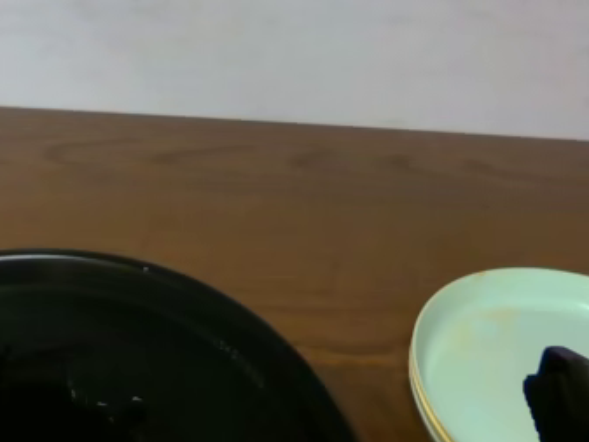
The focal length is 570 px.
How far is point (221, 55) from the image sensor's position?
570mm

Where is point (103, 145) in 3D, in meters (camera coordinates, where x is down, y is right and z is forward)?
(-0.074, -0.187, 0.540)

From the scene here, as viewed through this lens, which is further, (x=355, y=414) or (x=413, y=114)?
(x=413, y=114)

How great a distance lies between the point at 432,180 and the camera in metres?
0.524

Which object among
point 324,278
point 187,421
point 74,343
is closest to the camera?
point 187,421

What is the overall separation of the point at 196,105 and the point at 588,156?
0.402m

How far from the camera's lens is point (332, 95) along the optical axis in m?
0.592

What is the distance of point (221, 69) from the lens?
1.896 feet

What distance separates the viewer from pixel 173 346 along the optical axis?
1.064 ft

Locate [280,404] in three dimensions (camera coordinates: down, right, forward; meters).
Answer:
(0.094, -0.008, 0.295)

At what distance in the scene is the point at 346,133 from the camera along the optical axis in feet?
1.975

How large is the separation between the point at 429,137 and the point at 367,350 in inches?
12.86

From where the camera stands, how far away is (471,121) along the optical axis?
60.8 centimetres

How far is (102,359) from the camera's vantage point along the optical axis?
310 mm

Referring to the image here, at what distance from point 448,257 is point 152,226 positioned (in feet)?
0.725

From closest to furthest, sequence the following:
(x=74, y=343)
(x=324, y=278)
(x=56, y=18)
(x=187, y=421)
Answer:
(x=187, y=421)
(x=74, y=343)
(x=324, y=278)
(x=56, y=18)

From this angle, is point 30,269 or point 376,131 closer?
point 30,269

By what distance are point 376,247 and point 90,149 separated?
29.0 cm

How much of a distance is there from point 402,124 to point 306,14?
154 millimetres

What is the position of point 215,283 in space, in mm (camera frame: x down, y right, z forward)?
(42, -53, 380)

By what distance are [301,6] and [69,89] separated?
26.4 centimetres

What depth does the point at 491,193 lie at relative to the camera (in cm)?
51.3

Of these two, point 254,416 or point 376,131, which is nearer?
point 254,416
